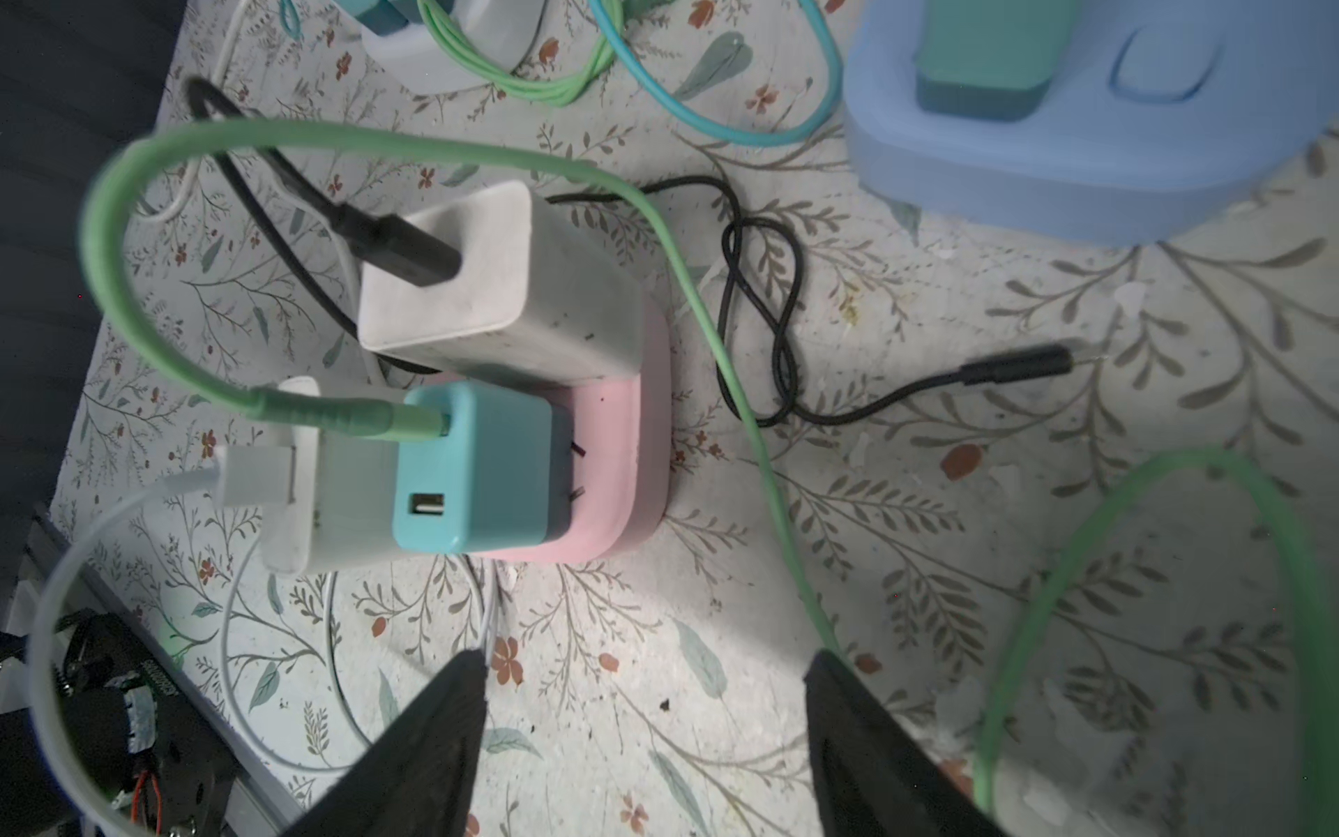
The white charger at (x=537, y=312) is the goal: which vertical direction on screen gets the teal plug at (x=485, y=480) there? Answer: Up
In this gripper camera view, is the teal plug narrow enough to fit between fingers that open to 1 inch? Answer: No
